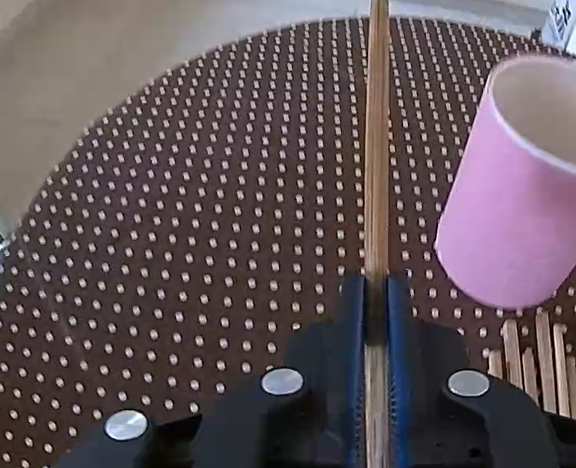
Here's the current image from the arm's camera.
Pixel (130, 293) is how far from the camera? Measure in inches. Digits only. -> 11.1
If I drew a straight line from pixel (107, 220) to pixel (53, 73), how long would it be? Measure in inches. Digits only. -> 63.6
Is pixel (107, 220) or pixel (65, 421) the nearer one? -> pixel (65, 421)
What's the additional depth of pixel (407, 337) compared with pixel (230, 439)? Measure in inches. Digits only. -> 1.0
